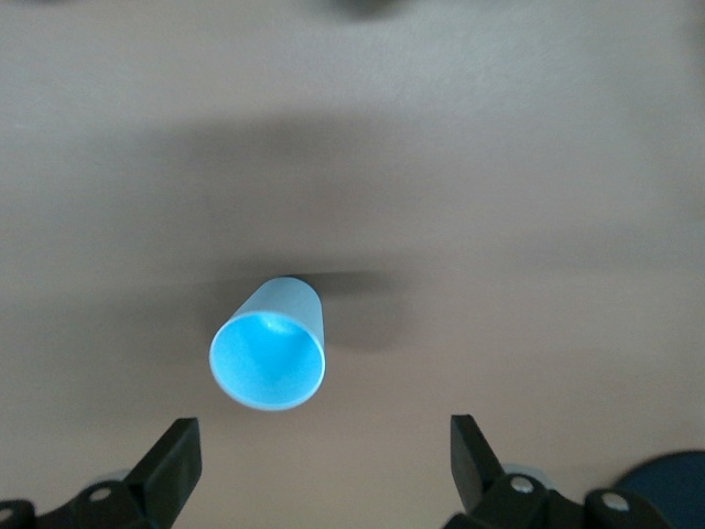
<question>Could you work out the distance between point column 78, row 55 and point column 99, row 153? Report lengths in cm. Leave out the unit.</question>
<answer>6.7</answer>
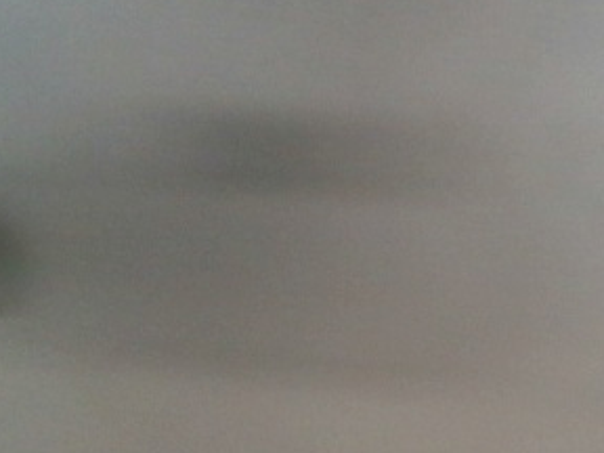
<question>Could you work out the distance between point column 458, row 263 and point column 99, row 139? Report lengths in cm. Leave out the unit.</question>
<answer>19.6</answer>
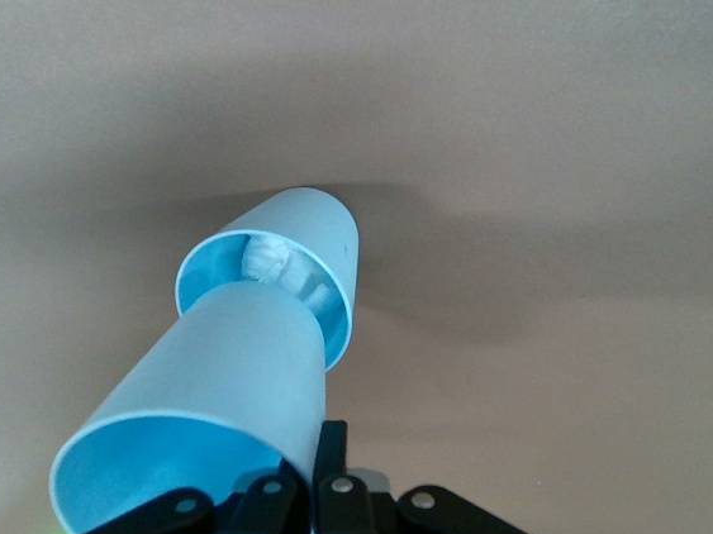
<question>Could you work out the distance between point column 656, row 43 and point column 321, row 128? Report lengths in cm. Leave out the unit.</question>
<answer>15.4</answer>
